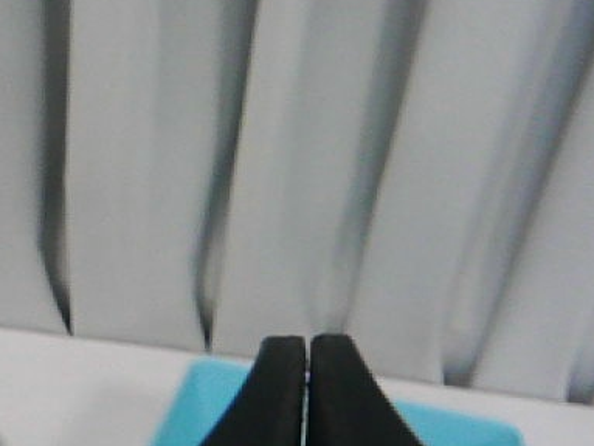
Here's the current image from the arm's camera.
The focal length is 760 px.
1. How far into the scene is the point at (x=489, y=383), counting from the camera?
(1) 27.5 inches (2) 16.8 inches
(1) 27.5 inches
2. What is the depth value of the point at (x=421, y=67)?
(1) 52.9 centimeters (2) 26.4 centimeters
(1) 52.9 centimeters
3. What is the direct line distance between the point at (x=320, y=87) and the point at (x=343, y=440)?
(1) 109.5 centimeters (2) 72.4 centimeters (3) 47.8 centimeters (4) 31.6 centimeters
(3) 47.8 centimeters
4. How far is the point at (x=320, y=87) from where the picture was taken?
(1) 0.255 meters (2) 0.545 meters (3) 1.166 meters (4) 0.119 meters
(2) 0.545 meters
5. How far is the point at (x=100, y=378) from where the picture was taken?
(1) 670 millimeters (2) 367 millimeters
(1) 670 millimeters
